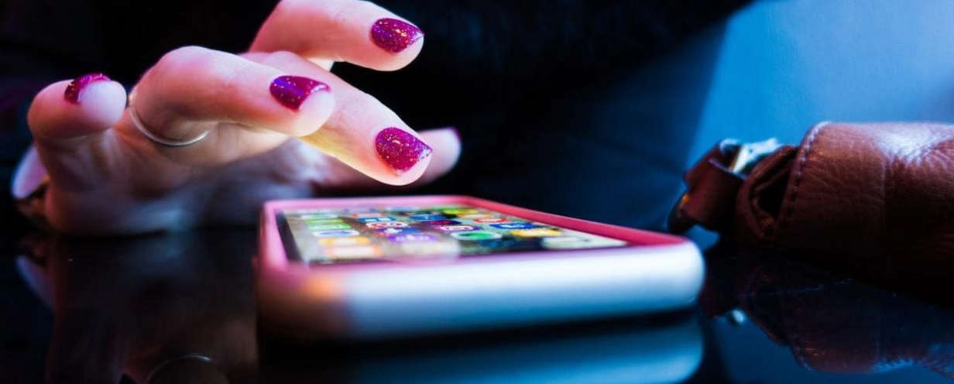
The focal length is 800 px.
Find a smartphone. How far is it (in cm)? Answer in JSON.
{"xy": [455, 268], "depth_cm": 12.3}
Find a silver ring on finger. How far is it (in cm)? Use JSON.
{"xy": [153, 135], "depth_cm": 20.5}
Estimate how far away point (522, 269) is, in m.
0.126
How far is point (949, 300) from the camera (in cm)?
15.8
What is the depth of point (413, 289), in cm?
12.1
